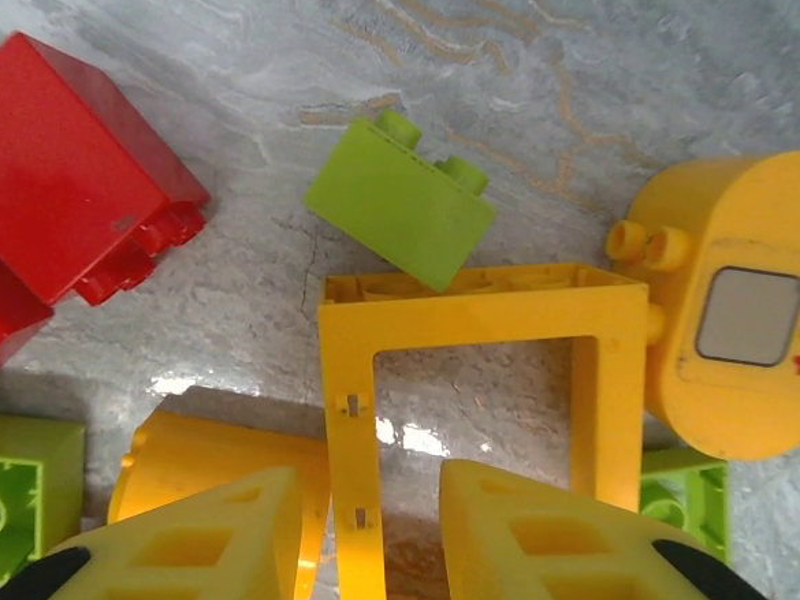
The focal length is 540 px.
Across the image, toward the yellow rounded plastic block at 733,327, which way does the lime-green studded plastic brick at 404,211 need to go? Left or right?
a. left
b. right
b
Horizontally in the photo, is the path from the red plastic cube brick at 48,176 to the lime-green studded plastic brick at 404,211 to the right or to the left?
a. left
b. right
b
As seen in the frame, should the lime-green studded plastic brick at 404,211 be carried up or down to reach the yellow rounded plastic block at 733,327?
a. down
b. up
a
